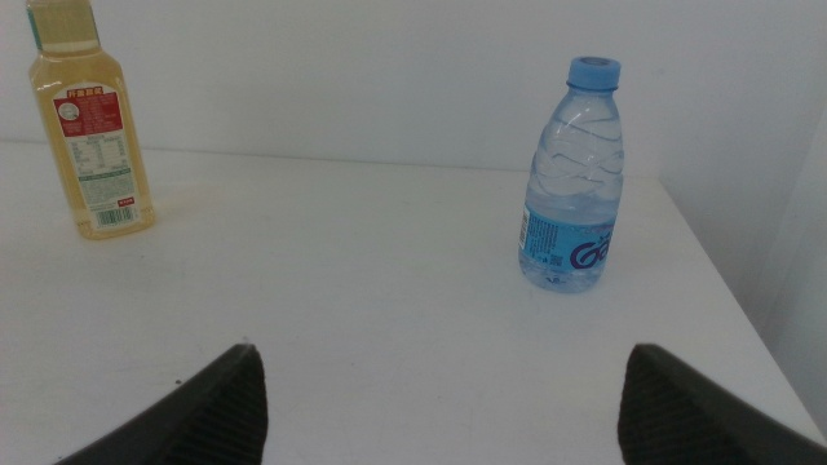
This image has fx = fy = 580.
Q: Is the yellow bottle at pixel 91,142 on the gripper's right or left side?
A: left
Q: 0.1 meters forward along the gripper axis — would that still leave it short of the yellow bottle at pixel 91,142? (yes/no)
A: yes
